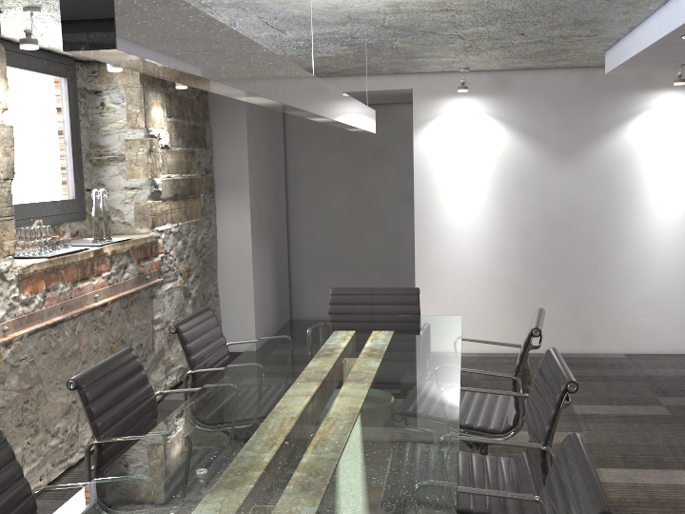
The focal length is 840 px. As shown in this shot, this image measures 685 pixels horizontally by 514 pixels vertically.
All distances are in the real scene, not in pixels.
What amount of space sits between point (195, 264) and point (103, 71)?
59.7 inches

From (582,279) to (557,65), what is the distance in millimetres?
1599

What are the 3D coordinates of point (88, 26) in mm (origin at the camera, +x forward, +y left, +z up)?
(1106, 325, 296)

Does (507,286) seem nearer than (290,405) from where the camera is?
No

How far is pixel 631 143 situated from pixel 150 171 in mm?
3456

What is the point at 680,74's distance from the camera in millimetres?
5896

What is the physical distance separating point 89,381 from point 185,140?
3.55 metres

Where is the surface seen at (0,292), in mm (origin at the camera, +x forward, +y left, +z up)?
(3619, 1451, -153)

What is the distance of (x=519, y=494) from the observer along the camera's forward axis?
80.8 inches

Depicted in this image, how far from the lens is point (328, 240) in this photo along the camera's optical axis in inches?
315

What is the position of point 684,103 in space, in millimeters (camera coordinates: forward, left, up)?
(6126, -2491, 1118)

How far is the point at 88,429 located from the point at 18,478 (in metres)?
2.34

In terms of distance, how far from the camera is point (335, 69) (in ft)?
19.9

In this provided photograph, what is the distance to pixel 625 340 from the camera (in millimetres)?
6371

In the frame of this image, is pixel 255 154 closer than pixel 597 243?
No

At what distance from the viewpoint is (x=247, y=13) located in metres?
3.80

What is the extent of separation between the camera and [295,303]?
26.7 feet

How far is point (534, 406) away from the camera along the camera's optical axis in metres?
2.75

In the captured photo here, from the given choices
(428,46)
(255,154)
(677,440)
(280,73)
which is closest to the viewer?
(280,73)

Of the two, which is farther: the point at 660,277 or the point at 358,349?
the point at 660,277

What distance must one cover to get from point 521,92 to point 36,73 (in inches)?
134

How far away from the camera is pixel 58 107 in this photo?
501 cm

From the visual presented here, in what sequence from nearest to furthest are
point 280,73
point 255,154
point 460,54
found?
point 280,73
point 460,54
point 255,154
